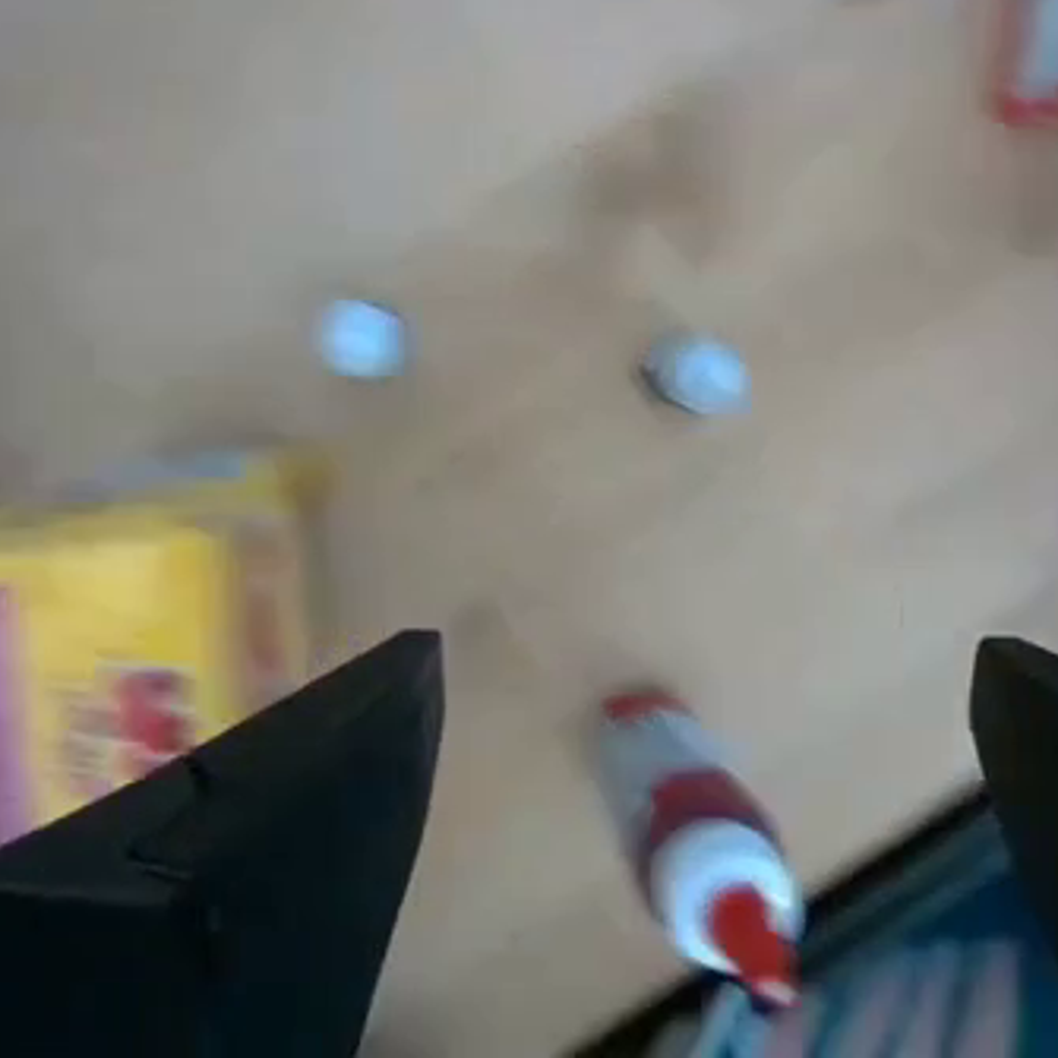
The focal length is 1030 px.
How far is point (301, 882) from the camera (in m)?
0.072
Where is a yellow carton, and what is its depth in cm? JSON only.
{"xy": [112, 664], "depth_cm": 16.4}
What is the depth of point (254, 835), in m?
0.065
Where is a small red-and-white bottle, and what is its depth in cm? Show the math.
Pixel: (696, 841)
Opposite edges: (636, 875), (766, 817)
Size in the image = √((766 - 636)² + (875 - 817)²) = 142 px
Physical size ≈ 3.1 cm
Distance from the camera = focal length · physical size / size in the image = 1030 · 3.1 / 142 = 22.5 cm
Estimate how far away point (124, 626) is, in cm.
16.3
